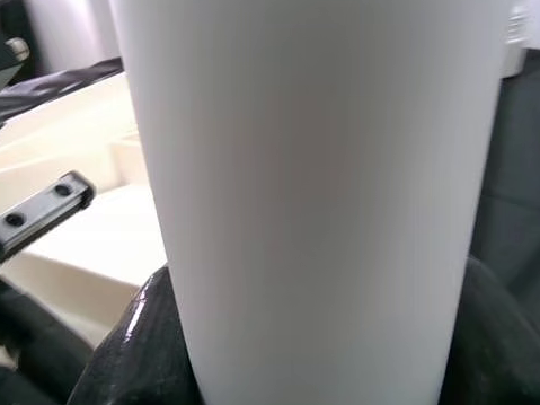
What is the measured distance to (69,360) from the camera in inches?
4.86

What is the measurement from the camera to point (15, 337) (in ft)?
0.419

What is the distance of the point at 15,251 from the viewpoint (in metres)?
0.140

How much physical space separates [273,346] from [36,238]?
0.399 feet

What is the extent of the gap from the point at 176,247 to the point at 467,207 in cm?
3.5

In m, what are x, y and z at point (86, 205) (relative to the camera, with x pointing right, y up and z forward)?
(-0.066, -0.001, 0.161)

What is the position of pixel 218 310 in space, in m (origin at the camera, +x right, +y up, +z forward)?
(-0.006, -0.013, 0.054)

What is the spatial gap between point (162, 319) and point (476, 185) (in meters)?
0.044

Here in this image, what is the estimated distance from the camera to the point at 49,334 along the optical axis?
0.419ft

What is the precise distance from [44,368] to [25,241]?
4.3 cm

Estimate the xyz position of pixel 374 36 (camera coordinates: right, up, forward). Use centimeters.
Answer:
(1.0, 1.6, 4.4)

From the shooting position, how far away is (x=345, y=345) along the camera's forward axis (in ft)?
0.172

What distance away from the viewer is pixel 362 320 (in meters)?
0.052

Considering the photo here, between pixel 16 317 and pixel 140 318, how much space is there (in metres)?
0.087

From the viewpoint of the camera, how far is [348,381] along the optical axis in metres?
0.054

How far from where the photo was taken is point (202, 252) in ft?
0.172

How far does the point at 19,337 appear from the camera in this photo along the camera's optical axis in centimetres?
12.7
